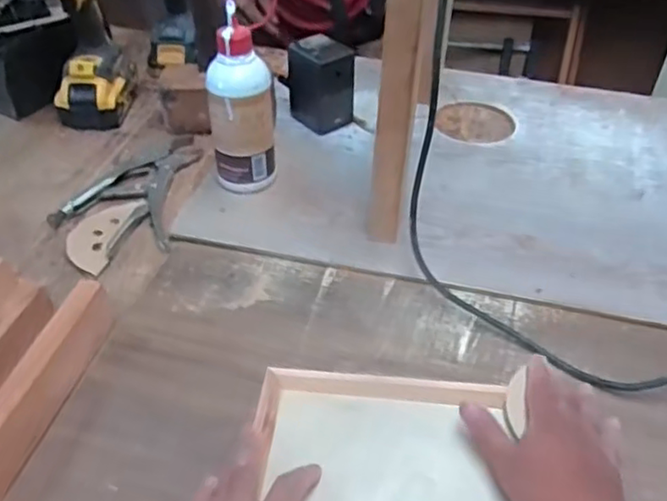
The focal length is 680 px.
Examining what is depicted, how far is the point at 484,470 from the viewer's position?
519mm

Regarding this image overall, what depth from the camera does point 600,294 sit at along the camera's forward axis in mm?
682

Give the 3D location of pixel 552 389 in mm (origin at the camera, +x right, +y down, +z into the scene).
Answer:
(180, 115, 557)

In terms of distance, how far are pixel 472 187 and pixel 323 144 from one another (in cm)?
21.0

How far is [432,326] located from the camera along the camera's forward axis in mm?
655

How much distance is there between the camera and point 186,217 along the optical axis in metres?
0.79

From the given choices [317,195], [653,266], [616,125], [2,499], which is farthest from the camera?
[616,125]

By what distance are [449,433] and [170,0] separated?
2.555 ft

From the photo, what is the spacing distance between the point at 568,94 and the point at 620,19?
1.04m

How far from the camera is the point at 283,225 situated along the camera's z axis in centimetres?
76.9

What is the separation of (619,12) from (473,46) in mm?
400

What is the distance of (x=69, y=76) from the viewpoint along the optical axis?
882 mm

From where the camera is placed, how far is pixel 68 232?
2.517 feet

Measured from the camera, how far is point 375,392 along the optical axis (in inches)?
22.75

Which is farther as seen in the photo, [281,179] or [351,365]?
[281,179]

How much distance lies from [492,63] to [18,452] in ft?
5.95

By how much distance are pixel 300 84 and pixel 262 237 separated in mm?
244

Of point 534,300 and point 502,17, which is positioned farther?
point 502,17

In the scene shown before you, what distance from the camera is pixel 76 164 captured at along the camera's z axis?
2.831 feet

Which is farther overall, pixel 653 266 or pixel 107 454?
pixel 653 266

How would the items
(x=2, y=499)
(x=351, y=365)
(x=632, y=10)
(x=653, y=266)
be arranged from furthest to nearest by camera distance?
(x=632, y=10)
(x=653, y=266)
(x=351, y=365)
(x=2, y=499)

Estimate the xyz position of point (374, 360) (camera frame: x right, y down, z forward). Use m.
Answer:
(0.038, 0.103, 0.628)

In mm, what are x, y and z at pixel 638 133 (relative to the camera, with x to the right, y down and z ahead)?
(415, -159, 921)
